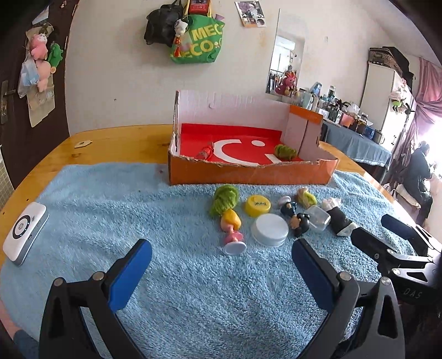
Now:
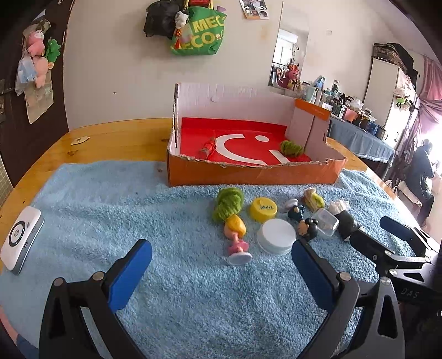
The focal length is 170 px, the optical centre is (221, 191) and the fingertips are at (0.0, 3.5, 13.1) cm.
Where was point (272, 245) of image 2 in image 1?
[266, 237]
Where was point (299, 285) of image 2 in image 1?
[293, 274]
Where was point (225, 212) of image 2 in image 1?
[221, 206]
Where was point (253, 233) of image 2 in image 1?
[247, 226]
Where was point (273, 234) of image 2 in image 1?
[267, 227]
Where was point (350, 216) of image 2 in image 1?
[343, 212]
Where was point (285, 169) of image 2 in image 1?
[278, 168]
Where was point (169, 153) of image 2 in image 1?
[170, 154]
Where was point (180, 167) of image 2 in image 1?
[180, 167]
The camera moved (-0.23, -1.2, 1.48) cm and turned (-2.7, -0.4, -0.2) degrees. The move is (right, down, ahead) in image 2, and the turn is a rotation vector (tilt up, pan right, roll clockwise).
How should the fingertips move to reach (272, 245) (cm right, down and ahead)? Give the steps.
Match in image 1: (266, 237)
Lens distortion: too large to triangulate
Depth by eye ≈ 14.5 cm
Right of the camera ≈ 4.7 cm
Down from the camera ≈ 4.9 cm
Offset = (right, down, depth) - fingertips = (4.7, 4.9, 14.5) - (0.0, 3.5, 13.1) = (4.7, 1.4, 1.4) cm
Would the fingertips close on that exact spot? maybe
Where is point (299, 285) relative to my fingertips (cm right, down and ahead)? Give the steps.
Match in image 1: (293, 274)
Lens distortion: too large to triangulate
Depth by eye ≈ 12.3 cm
Right of the camera ≈ 7.0 cm
Down from the camera ≈ 8.4 cm
Offset = (right, down, depth) - fingertips = (7.0, 8.4, 12.3) - (0.0, 3.5, 13.1) = (7.0, 4.9, -0.8) cm
Would the fingertips close on that exact spot? no
